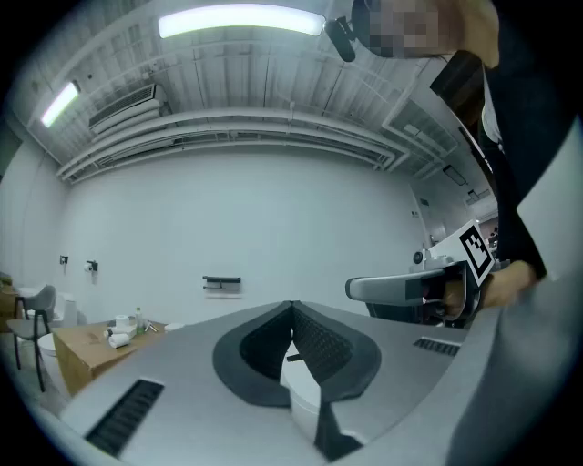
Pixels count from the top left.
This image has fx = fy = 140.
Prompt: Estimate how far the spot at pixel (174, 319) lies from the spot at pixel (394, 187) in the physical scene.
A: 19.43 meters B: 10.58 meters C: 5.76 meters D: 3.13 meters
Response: D

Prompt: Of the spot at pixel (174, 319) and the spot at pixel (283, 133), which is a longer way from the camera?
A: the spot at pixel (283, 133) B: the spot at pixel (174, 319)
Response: A

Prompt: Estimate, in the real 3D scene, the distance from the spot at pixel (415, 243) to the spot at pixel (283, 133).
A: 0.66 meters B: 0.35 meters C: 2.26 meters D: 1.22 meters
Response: C

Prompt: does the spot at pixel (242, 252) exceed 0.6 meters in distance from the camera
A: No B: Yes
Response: B

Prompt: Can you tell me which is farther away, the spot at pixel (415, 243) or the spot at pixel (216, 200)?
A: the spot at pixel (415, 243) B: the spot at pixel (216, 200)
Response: A

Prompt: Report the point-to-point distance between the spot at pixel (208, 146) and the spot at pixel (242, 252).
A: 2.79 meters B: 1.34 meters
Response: B

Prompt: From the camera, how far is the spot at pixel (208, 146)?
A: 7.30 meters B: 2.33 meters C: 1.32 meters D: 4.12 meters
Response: C

